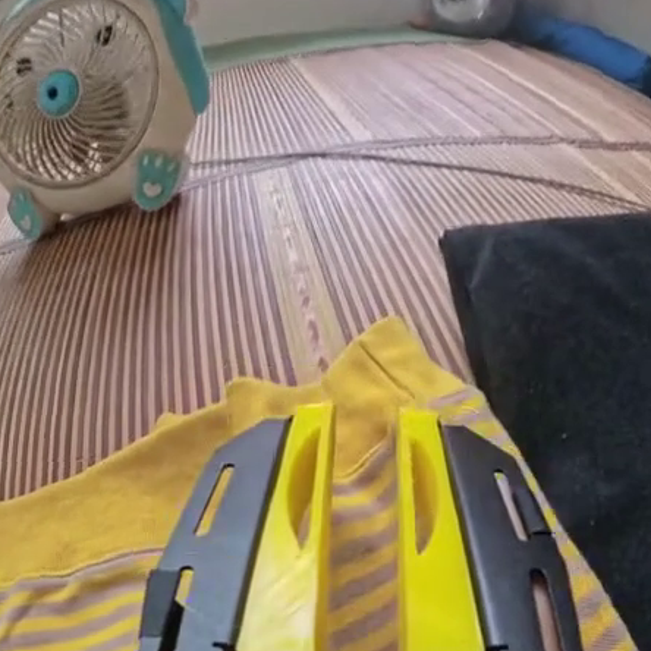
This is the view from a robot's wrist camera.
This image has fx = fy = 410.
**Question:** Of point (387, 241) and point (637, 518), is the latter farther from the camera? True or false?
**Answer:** False

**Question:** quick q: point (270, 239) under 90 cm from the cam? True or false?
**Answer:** True

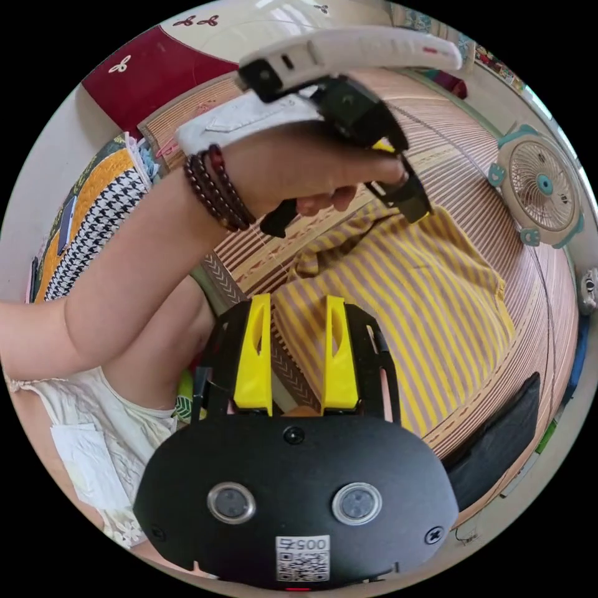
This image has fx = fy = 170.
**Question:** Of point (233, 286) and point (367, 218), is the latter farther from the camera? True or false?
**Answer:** False

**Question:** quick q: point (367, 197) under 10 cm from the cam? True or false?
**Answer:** False

